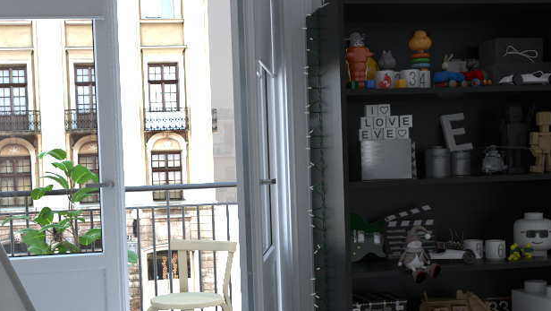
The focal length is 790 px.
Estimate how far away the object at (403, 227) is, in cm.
294.4
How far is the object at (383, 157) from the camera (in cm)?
275.4
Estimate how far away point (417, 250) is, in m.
2.613
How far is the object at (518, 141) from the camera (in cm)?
293.8
